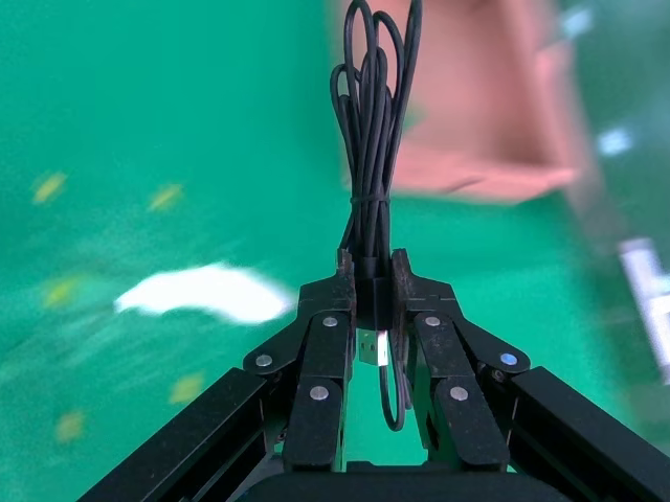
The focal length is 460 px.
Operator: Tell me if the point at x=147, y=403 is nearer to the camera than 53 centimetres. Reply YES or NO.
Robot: YES
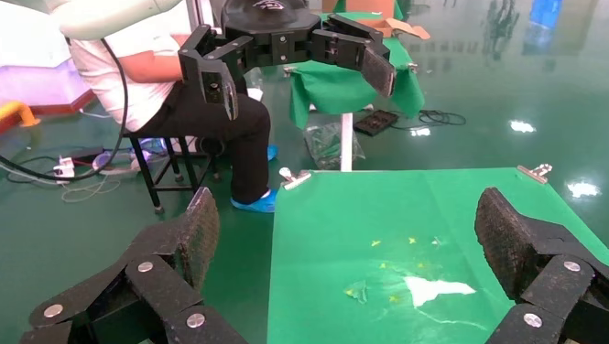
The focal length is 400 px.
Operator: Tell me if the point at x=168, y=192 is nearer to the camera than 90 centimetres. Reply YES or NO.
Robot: NO
